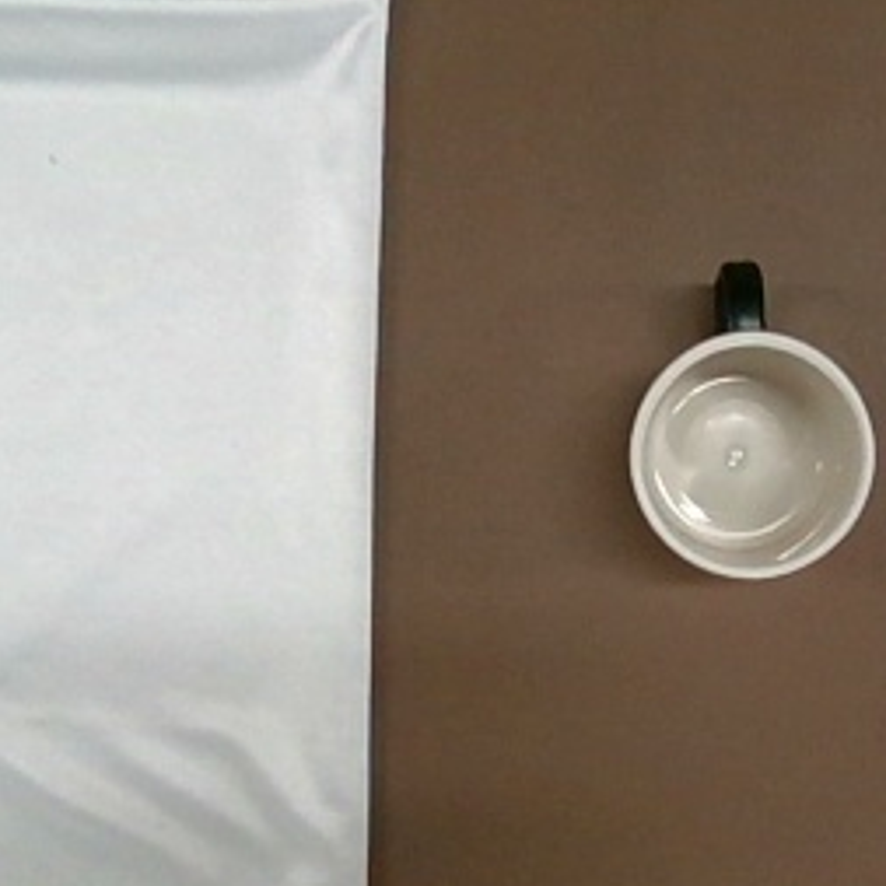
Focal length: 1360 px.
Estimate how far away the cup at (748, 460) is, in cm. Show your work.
Real size ≈ 10.3 cm
Endpoints: (690, 558), (815, 351)
Size in pixels = √((815 − 690)² + (558 − 351)²) = 242 px
Distance = focal length × real size ÷ size in pixels = 1360 × 10.3 ÷ 242 = 57.9 cm
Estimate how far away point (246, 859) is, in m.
0.62
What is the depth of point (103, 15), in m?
0.59
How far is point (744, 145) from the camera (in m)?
0.59
